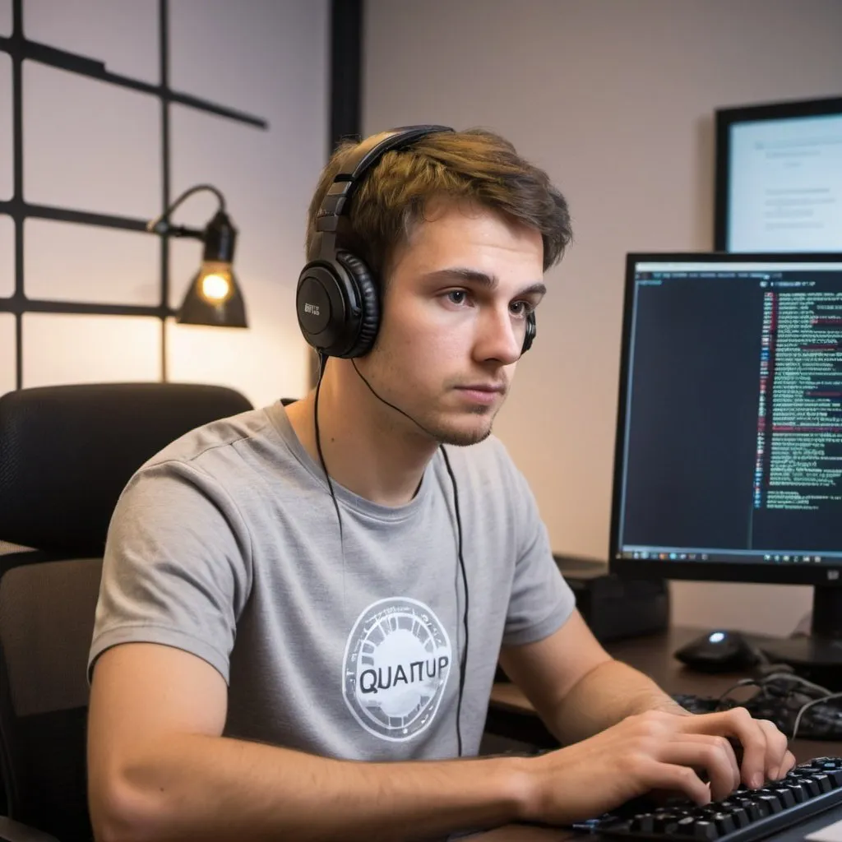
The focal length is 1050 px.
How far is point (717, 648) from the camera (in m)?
1.419
